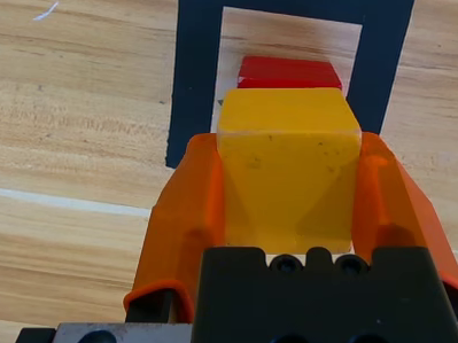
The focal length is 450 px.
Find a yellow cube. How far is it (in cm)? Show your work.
Pixel: (288, 143)
Opposite edges: (224, 170), (355, 170)
Size in pixels = 355 - 224 = 131 px
True size ≈ 3.8 cm
Distance = focal length · true size / size in pixels = 450 · 3.8 / 131 = 13.1 cm
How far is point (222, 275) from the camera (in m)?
0.077
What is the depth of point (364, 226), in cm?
12.0
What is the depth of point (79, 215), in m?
0.240
